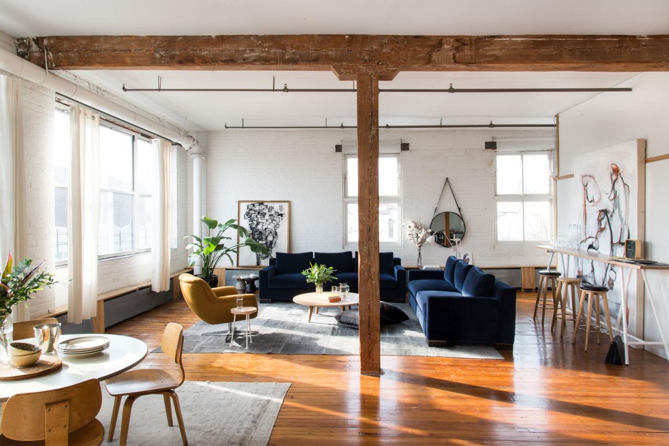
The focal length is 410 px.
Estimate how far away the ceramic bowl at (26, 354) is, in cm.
228.7
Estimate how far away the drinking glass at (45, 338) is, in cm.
252.5
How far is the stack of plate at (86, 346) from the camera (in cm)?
255.3
